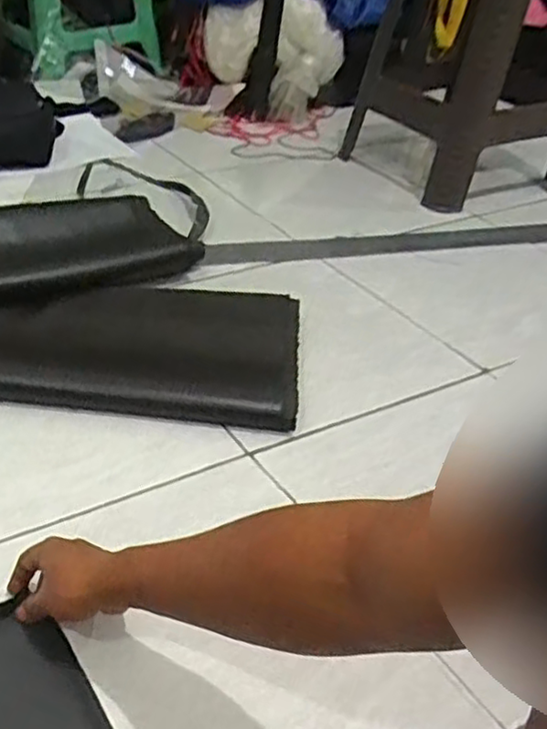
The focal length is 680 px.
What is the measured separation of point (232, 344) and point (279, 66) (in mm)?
1075

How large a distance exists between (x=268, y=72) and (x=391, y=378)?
1051 millimetres

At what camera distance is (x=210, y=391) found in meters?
0.83

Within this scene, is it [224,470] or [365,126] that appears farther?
[365,126]

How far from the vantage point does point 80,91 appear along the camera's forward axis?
5.677 feet

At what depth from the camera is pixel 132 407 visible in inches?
32.22

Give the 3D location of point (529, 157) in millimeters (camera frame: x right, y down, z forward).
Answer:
(525, -410, 1670)

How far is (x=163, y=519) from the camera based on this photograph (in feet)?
2.17

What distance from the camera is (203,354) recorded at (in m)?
0.88

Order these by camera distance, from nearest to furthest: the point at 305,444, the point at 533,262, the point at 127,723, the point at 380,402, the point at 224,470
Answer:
the point at 127,723 < the point at 224,470 < the point at 305,444 < the point at 380,402 < the point at 533,262

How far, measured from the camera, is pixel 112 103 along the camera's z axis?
1745 millimetres

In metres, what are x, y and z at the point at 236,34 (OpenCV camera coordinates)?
(-0.099, -0.696, 1.684)

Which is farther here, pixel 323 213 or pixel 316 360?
pixel 323 213

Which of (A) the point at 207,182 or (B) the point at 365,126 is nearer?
(A) the point at 207,182

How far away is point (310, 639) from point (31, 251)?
908 millimetres

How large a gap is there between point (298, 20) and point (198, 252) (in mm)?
854

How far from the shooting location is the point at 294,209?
1374 mm

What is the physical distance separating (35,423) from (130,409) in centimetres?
11.6

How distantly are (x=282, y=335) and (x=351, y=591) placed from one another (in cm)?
63.5

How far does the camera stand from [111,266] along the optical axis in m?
1.09

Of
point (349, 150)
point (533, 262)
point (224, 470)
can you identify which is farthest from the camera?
point (349, 150)

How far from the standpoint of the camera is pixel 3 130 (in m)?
1.40

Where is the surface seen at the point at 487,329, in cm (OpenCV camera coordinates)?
(30.8, -3.8, 109.6)
